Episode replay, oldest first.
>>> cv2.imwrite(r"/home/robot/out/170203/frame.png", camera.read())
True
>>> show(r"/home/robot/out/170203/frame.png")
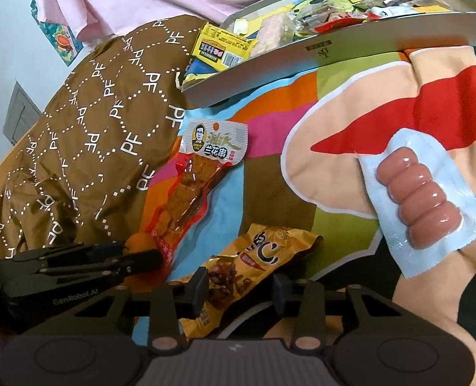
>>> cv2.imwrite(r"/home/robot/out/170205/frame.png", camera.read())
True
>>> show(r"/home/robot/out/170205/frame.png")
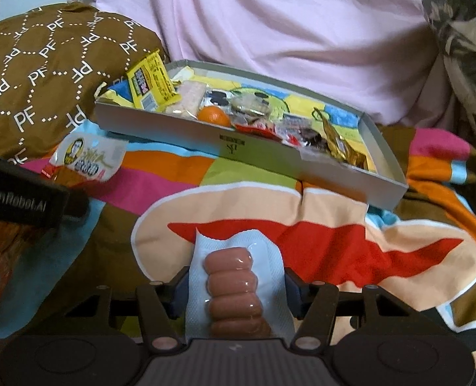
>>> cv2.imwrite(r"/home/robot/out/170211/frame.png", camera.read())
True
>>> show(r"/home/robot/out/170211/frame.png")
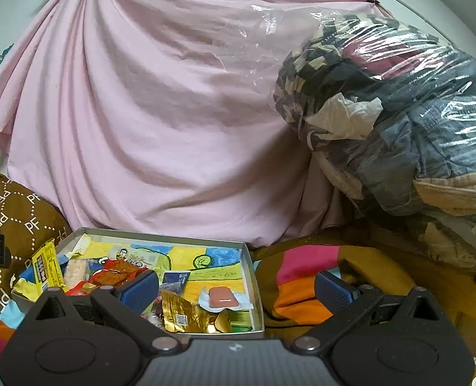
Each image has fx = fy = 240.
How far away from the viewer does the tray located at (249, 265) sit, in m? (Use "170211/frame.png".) 0.39
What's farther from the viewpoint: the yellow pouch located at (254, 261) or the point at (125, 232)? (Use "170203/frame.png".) point at (125, 232)
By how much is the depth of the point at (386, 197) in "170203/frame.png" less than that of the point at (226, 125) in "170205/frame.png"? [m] 0.11
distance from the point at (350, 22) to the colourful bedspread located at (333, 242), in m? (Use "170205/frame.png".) 0.44
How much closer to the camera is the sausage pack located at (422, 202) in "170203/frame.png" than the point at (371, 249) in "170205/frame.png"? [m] 0.08
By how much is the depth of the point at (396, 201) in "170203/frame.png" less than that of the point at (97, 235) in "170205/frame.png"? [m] 0.04
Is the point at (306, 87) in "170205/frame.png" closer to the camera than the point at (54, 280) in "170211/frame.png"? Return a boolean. false
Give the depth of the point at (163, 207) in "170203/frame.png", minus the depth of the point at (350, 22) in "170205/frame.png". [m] -0.12
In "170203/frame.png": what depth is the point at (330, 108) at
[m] 0.17
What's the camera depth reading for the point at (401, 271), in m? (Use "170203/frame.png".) 0.11
